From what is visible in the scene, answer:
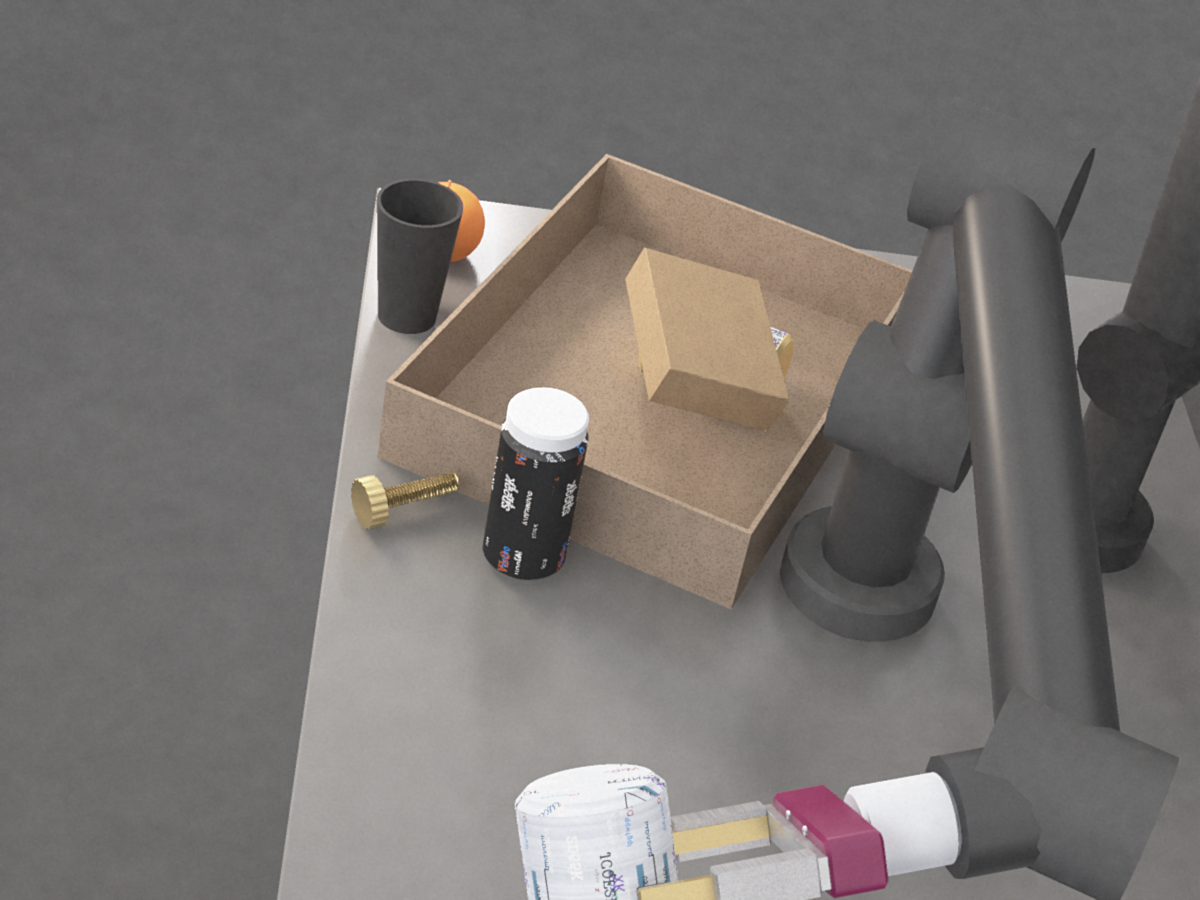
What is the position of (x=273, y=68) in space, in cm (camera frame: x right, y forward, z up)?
(-51.5, 338.2, 60.2)

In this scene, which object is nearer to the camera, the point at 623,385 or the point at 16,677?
the point at 623,385

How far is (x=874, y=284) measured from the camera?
1854 mm

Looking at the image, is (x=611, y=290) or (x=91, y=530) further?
(x=91, y=530)

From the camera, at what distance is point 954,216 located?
4.735 ft

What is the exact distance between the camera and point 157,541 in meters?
2.522

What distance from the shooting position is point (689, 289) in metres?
1.699

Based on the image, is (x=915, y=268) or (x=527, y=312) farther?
(x=527, y=312)

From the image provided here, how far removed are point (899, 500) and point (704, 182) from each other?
6.080 ft

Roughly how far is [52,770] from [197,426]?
58.7 cm

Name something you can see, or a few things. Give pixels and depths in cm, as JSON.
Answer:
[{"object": "box", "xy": [705, 340], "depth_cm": 166.0}, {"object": "jar", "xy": [536, 483], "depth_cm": 150.8}]

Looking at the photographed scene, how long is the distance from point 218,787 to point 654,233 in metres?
0.783

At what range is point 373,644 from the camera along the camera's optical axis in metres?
1.501

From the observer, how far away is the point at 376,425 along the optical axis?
66.33 inches

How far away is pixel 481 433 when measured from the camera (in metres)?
1.596

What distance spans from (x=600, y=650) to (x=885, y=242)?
1.846 meters

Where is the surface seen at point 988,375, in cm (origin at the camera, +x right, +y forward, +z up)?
(24.5, 134.9, 4.7)

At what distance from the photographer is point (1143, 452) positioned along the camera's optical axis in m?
1.627
